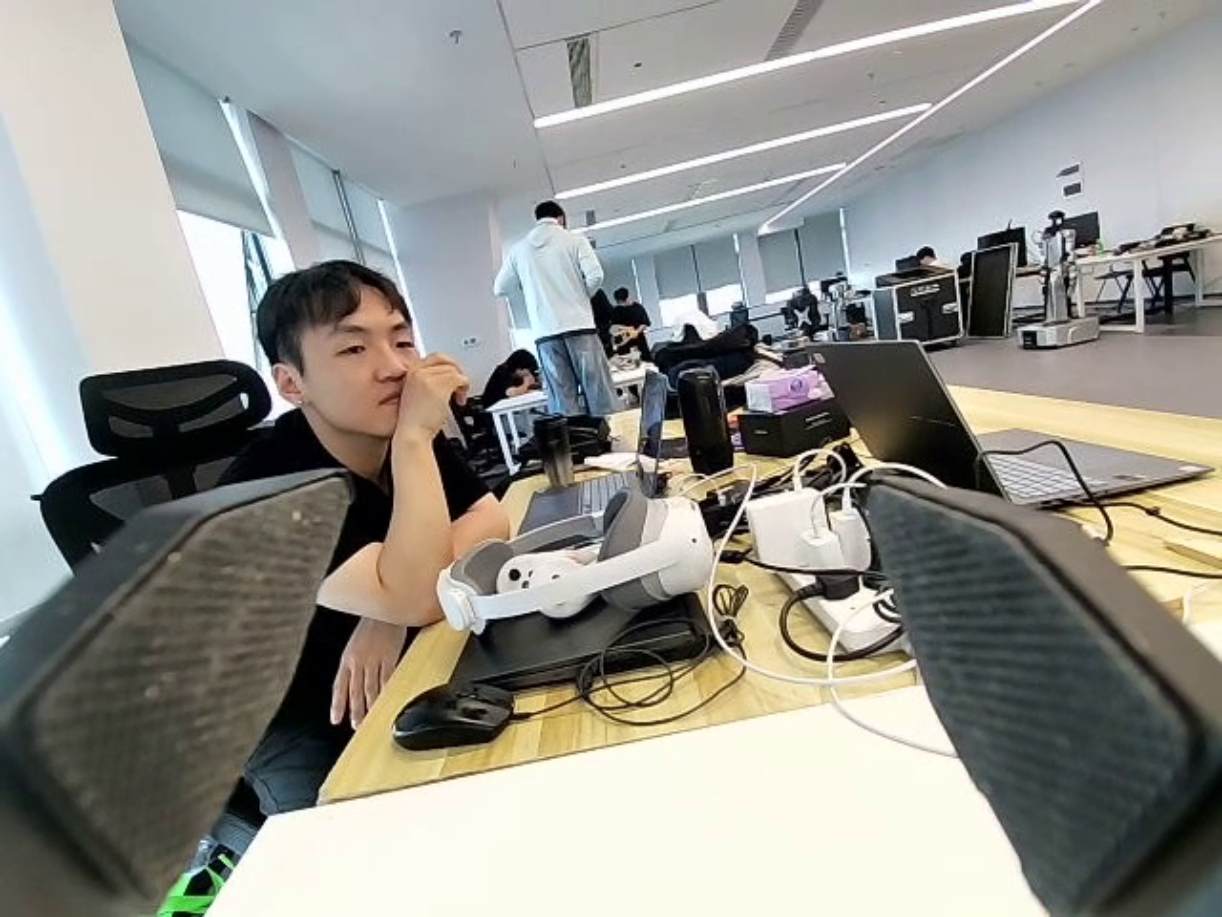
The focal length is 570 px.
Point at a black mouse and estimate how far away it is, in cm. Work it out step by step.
Location: (455, 717)
Opposite edges: (396, 720), (512, 709)
Span in the image = √((512 - 396)² + (720 - 709)²) = 117 px
Real span ≈ 10.1 cm
Depth = focal length · real span / span in the image = 570 · 10.1 / 117 = 49.2 cm
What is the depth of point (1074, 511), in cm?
66.2
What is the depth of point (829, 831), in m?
0.33
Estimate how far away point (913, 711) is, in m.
0.40
